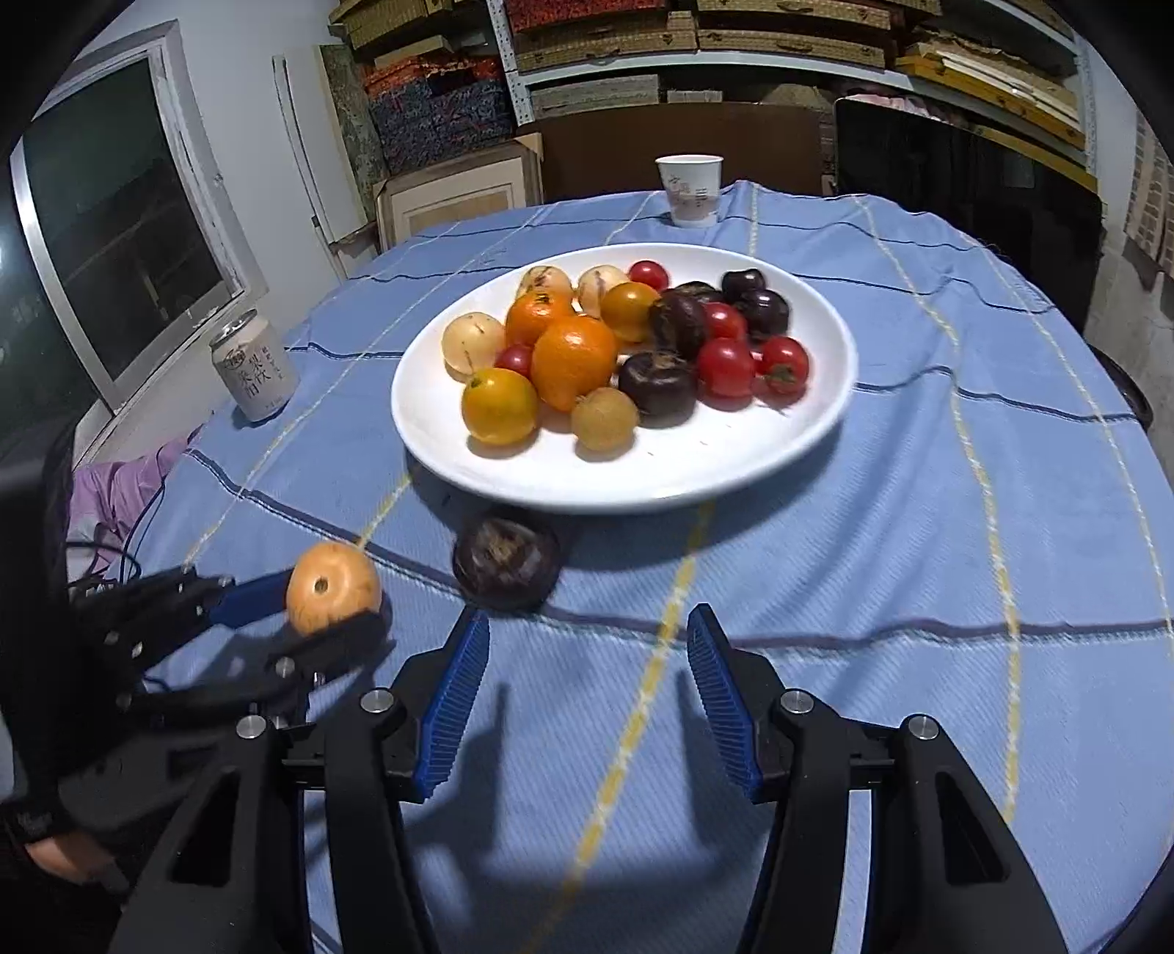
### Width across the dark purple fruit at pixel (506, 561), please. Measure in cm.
4.3 cm

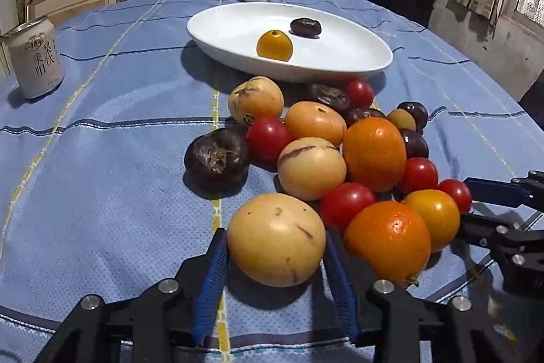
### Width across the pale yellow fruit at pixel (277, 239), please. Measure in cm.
4.1 cm

